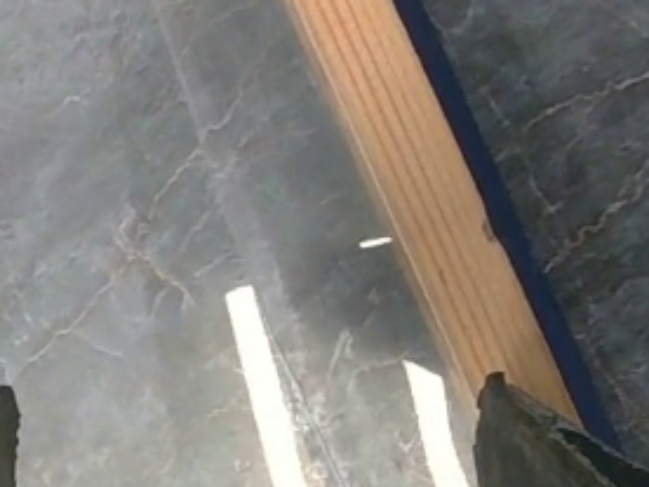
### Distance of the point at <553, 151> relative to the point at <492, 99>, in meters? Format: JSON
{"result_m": 0.013}

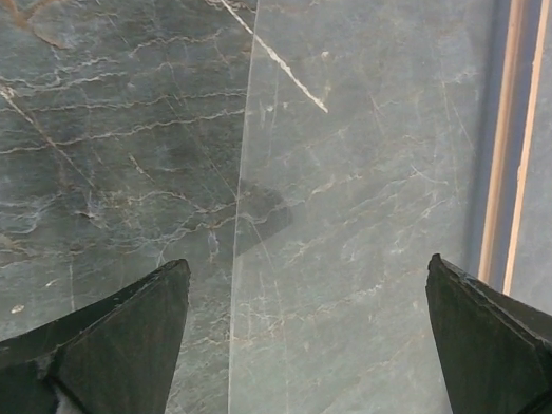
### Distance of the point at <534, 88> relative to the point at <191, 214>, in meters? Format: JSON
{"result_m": 0.226}

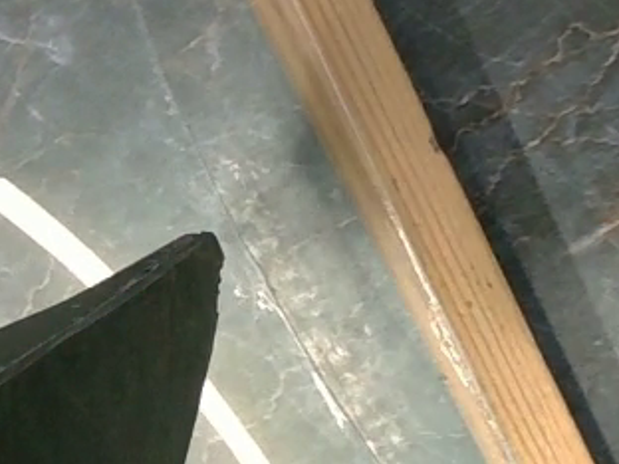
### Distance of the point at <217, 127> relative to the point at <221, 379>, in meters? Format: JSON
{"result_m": 0.059}

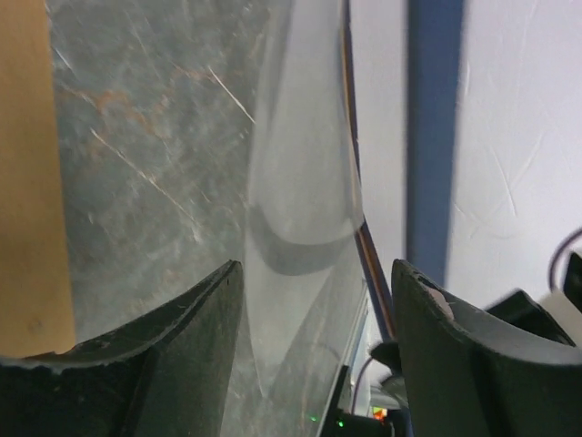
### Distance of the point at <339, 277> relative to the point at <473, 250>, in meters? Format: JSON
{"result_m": 0.276}

